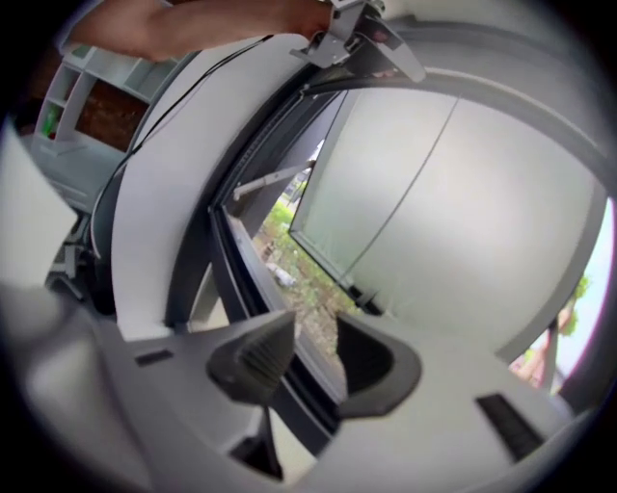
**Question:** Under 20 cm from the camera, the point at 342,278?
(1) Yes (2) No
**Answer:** 2

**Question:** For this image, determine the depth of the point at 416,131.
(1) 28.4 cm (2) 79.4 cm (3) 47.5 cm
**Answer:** 1

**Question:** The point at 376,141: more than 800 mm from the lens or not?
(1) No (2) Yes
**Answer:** 1

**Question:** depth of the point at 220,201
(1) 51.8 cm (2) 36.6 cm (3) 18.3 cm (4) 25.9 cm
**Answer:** 2

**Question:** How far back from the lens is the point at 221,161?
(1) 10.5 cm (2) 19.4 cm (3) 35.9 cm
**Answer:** 3

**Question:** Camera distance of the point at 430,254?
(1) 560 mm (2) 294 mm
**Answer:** 2

